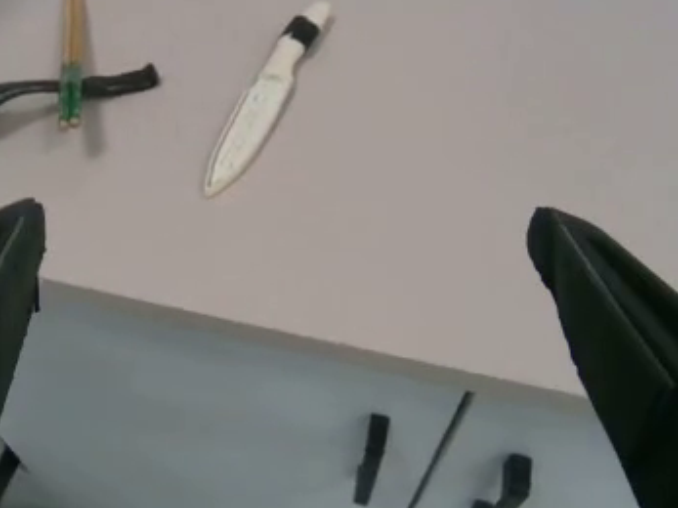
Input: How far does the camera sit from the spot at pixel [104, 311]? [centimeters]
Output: 35.0 centimeters
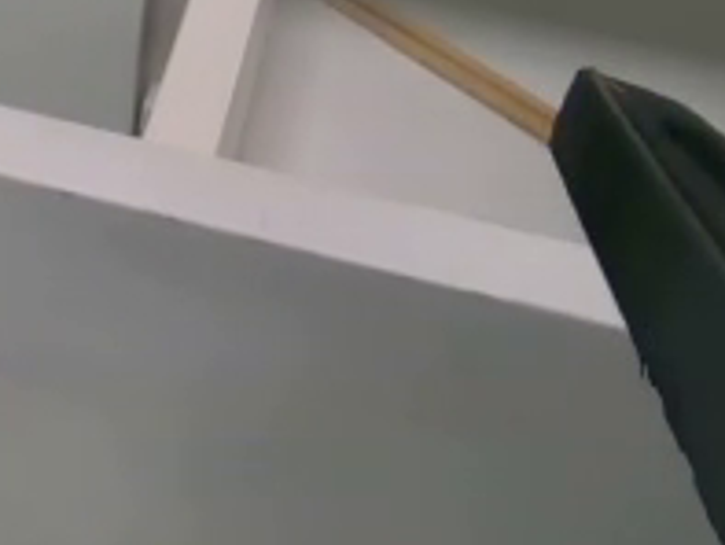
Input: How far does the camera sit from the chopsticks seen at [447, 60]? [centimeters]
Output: 50.6 centimeters
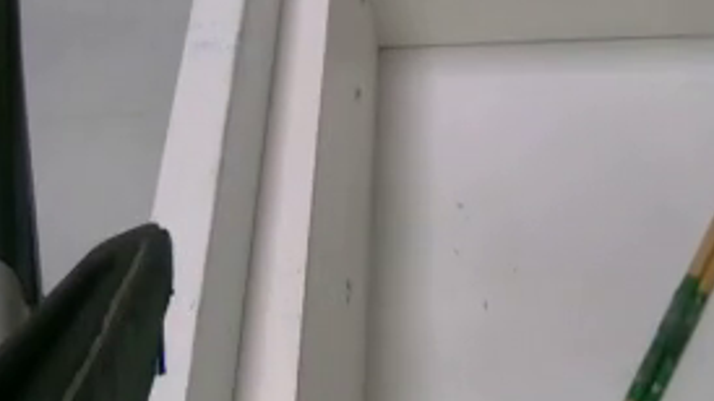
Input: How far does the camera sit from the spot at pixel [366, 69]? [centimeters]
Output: 42.7 centimeters
